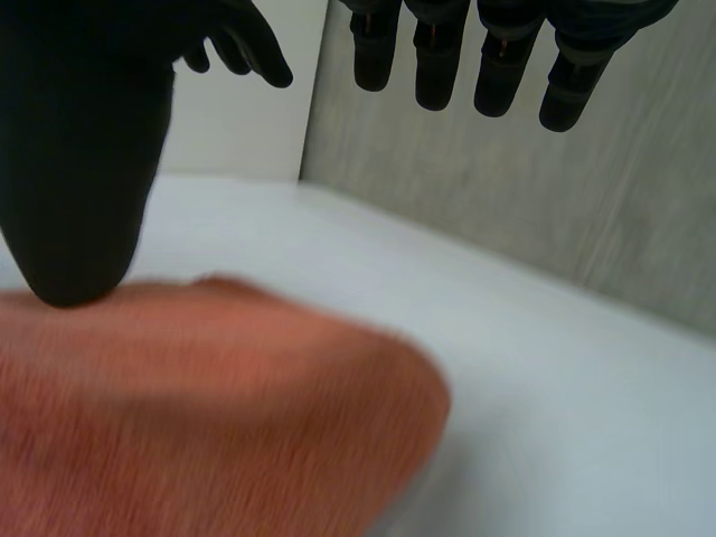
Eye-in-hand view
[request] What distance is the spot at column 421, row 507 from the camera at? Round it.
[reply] 20 cm from the camera.
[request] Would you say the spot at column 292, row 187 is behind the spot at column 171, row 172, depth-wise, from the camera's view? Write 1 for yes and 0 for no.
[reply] 1
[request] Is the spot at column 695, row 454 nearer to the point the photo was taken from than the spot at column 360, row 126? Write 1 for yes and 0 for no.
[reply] 1
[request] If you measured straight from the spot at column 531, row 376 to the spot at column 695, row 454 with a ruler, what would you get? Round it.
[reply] It's about 11 cm.
